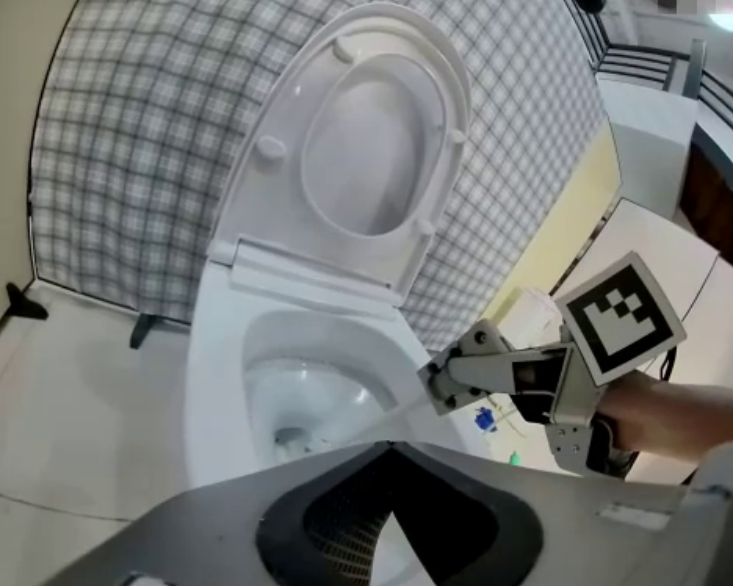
- At which pixel can you see the bowl, and how far away, in inches?
- (227, 367), 7.9 inches
